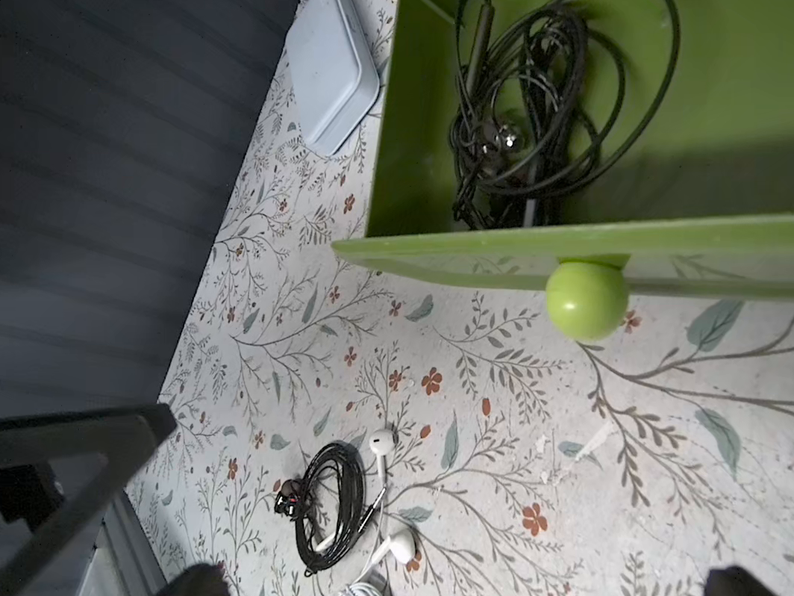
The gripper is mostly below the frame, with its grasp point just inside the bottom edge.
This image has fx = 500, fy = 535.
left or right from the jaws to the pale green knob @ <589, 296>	right
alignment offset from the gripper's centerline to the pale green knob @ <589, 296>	right 3 cm / up 3 cm
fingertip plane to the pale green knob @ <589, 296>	6 cm
